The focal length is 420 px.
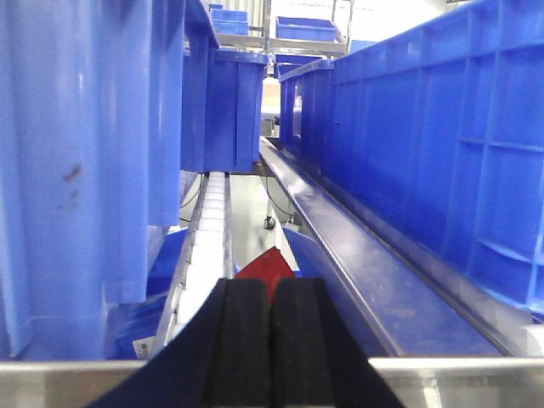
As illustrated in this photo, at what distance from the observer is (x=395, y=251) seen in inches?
14.16

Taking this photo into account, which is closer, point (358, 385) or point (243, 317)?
point (358, 385)

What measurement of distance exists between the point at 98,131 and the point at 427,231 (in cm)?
24.8

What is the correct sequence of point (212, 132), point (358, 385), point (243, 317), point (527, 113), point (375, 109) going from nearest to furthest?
point (358, 385) < point (243, 317) < point (527, 113) < point (375, 109) < point (212, 132)

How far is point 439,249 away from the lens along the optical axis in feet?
0.995

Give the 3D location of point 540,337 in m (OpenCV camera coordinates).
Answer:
(0.142, 0.078, 0.215)

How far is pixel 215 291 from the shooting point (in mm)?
99

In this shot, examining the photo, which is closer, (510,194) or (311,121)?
(510,194)

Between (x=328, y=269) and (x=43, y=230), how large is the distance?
203 mm

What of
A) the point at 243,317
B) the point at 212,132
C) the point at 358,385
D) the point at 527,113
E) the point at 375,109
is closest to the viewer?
the point at 358,385

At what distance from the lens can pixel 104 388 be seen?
6.91 inches

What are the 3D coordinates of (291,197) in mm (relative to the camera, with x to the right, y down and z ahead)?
(35, 14, 503)

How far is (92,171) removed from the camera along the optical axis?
178mm

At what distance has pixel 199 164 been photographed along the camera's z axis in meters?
0.611

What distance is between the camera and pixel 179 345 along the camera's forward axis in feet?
0.261

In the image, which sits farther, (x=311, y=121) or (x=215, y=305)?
(x=311, y=121)

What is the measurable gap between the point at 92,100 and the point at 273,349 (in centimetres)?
13.5

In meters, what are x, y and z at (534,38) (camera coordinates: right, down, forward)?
(0.137, -0.074, 0.213)

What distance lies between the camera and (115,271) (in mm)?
210

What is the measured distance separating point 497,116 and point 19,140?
0.240 meters

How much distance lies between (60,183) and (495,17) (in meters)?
0.239

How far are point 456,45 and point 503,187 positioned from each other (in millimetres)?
99

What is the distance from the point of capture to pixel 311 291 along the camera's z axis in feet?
0.319
